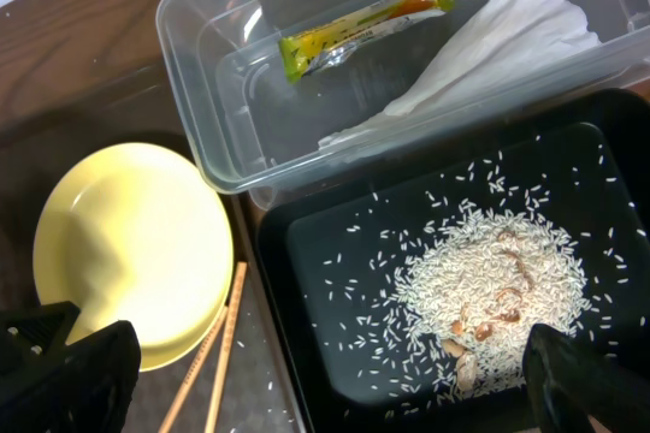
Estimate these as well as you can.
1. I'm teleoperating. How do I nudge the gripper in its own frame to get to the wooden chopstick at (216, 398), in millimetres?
It's 91 millimetres left, 198 millimetres down and 155 millimetres forward in the gripper's frame.
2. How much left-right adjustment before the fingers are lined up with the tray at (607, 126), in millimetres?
Just about 197 millimetres right.
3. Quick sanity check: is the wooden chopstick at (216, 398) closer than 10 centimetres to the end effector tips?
no
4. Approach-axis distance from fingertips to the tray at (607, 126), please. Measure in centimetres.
Roughly 20.4 centimetres ahead of the tips.
